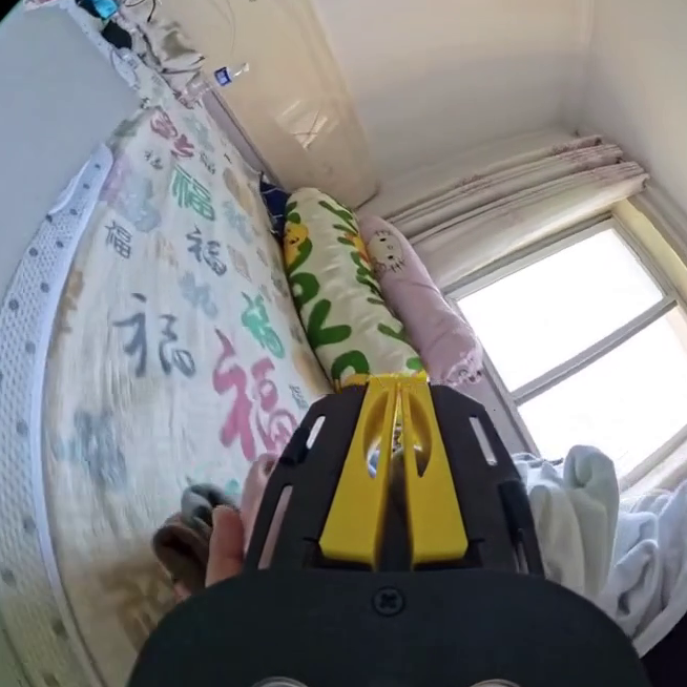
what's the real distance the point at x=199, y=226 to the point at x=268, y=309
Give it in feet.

About 0.8ft

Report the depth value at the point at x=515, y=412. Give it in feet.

About 4.0ft

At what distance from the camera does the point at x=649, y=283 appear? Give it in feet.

About 4.0ft

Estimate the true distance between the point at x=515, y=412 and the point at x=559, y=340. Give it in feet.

About 1.9ft

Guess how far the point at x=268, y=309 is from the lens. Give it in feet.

About 2.3ft

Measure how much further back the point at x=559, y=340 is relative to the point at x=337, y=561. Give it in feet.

About 4.4ft

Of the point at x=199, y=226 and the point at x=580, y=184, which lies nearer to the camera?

The point at x=199, y=226

